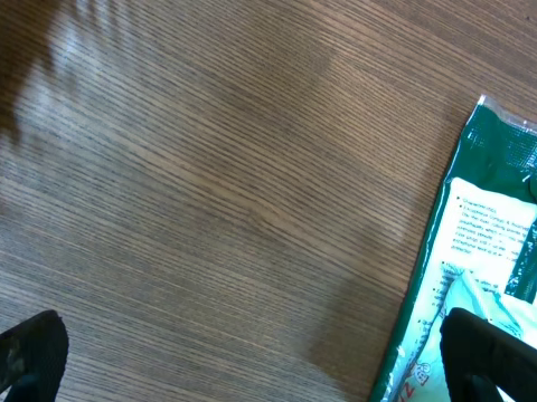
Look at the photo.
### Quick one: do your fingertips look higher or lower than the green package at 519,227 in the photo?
Lower

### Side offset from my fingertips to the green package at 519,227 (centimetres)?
14.9 cm right

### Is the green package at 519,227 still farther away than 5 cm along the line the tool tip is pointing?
Yes

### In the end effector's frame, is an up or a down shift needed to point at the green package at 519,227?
Down

